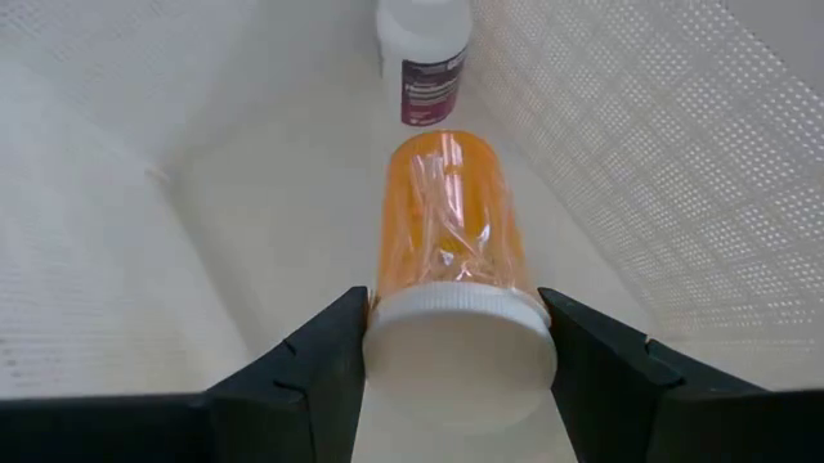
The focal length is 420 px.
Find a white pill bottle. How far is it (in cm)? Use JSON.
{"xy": [425, 26], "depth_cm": 25.0}
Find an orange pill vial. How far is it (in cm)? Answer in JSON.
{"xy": [458, 349], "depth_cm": 8.4}
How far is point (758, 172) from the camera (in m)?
0.200
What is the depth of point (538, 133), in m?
0.320
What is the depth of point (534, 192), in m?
0.343
